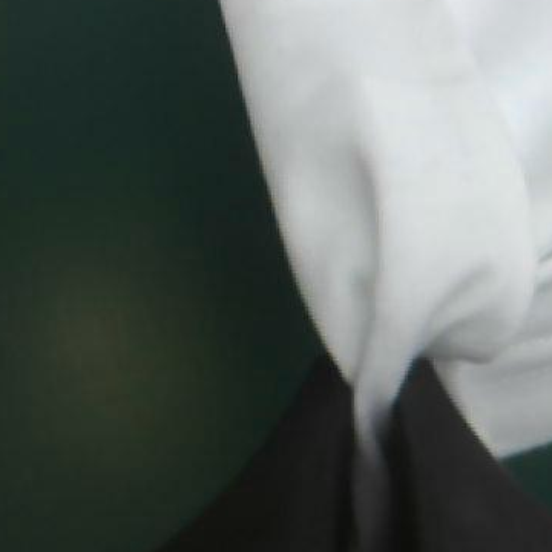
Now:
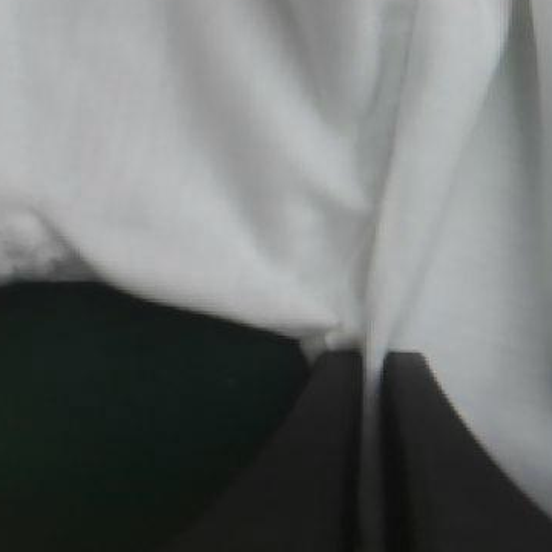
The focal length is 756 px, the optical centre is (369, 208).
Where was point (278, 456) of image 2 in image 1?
on the gripper
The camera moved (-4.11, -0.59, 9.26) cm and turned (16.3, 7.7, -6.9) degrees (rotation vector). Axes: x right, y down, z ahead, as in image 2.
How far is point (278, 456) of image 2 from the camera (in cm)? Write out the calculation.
In image 1: it moves with the camera, so can't triangulate
Estimated depth ≈ 8.6 cm
